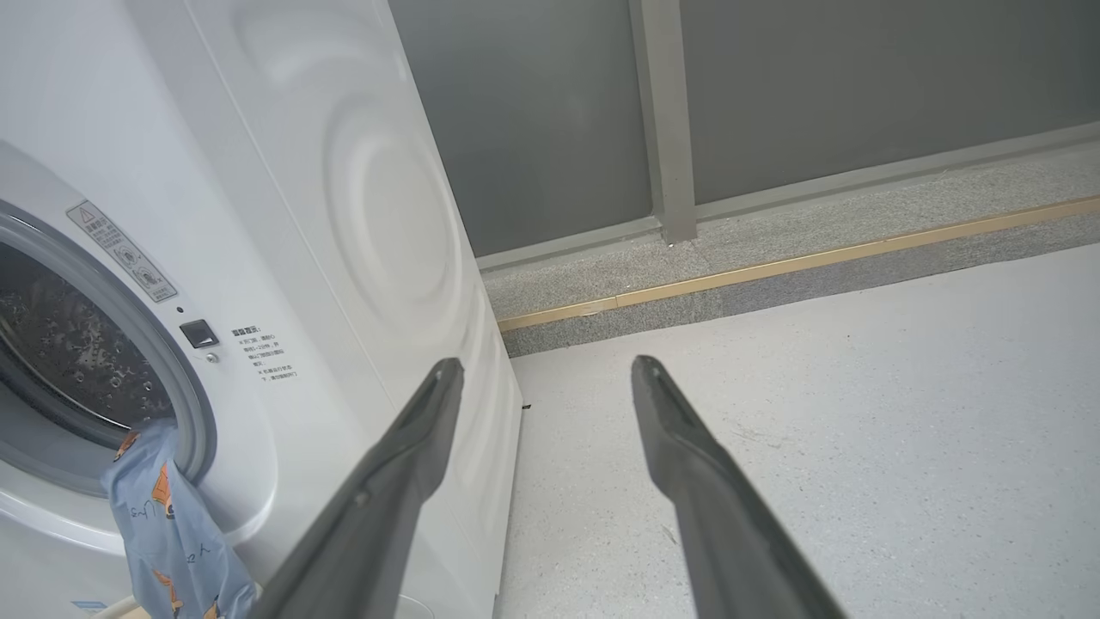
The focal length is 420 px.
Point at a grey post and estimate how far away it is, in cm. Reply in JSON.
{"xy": [663, 101], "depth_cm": 95.0}
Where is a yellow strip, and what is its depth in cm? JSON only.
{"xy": [922, 235], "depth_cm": 90.3}
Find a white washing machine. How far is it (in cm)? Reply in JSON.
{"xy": [242, 291], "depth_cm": 28.6}
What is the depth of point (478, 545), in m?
0.524
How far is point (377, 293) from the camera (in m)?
0.409
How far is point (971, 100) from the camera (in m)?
1.020
